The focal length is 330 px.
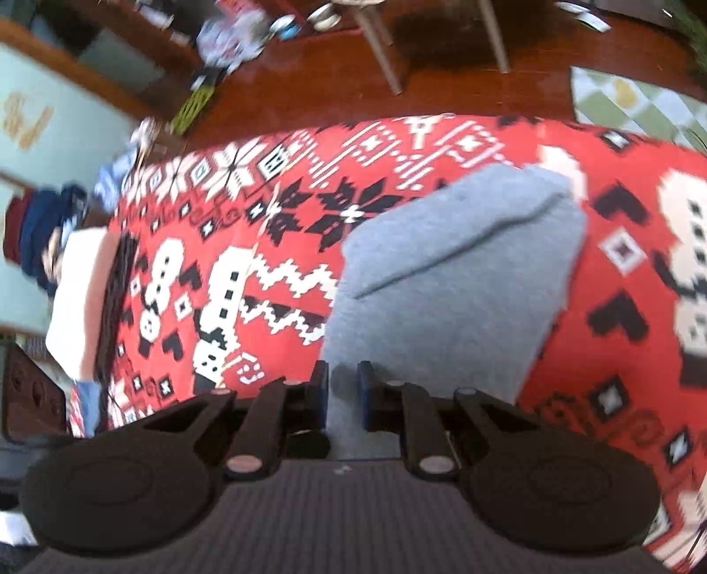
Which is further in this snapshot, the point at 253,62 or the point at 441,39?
the point at 253,62

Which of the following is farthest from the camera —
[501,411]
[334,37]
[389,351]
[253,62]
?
[253,62]

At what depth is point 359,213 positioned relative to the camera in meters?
0.250

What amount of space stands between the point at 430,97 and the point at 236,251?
858 mm

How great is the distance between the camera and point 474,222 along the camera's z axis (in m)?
0.165

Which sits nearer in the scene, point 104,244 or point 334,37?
point 104,244

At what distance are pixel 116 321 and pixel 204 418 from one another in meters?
0.415

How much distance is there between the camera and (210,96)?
146.6 cm

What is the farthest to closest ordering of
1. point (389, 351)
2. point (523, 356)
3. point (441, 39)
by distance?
point (441, 39) > point (389, 351) > point (523, 356)

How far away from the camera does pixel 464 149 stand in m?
0.222

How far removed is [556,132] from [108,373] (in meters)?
0.558

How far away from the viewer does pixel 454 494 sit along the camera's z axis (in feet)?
0.158

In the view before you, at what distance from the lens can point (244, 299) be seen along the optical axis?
0.283m

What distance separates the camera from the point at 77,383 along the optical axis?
40.9 cm

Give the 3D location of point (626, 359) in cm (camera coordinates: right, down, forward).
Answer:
(16.5, 4.0, 13.9)

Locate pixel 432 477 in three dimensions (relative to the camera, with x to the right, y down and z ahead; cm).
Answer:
(1.6, 3.4, 5.3)

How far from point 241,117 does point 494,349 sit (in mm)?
1506

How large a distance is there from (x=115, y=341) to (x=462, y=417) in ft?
1.519

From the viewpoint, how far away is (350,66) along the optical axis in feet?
3.505

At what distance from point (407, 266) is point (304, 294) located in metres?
0.100

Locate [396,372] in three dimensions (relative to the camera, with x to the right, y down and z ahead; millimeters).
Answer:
(27, 42, 171)

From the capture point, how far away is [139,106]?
1.453m

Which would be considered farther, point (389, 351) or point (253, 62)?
point (253, 62)
